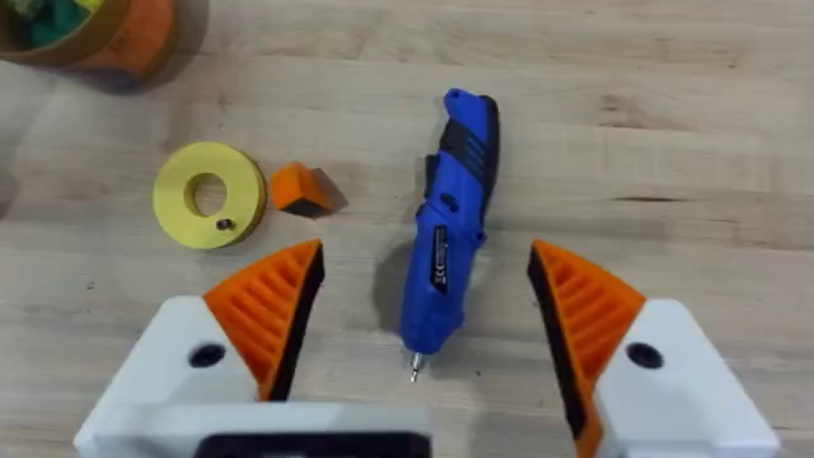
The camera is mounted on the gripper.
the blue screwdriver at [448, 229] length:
20.0 cm
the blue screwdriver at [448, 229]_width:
5.3 cm
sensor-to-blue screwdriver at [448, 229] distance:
34.6 cm
